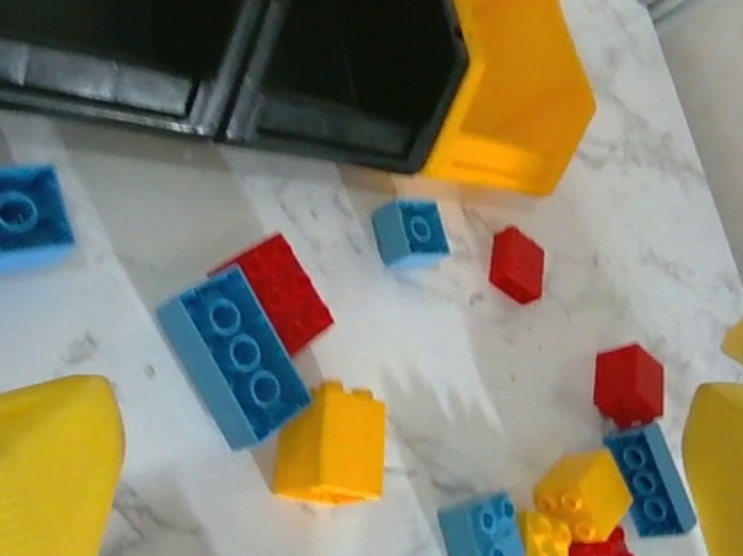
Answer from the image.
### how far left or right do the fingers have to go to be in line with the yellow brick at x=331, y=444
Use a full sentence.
In the left-right direction, the yellow brick at x=331, y=444 is displaced from the claw by 1.1 in to the left.

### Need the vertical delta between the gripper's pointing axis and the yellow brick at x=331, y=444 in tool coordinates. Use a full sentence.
Viewed through the wrist-mounted camera, the yellow brick at x=331, y=444 is displaced vertically from the gripper's boresight by 5.6 in down.

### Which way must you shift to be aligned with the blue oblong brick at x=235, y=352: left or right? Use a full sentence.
Aligning the TCP with the blue oblong brick at x=235, y=352 requires a shift to the left.

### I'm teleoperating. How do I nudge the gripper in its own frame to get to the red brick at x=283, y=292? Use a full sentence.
In the gripper frame, the offset from the fingertips to the red brick at x=283, y=292 is 2.0 in to the left, 4.1 in down and 6.5 in forward.

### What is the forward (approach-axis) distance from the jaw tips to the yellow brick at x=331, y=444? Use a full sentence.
The approach-axis offset between the TCP and the yellow brick at x=331, y=444 is 4.6 in.

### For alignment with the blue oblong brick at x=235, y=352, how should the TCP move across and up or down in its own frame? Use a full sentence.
The in-plane displacement from the gripper axis to the blue oblong brick at x=235, y=352 amounts to 2.7 in to the left and 4.6 in down.

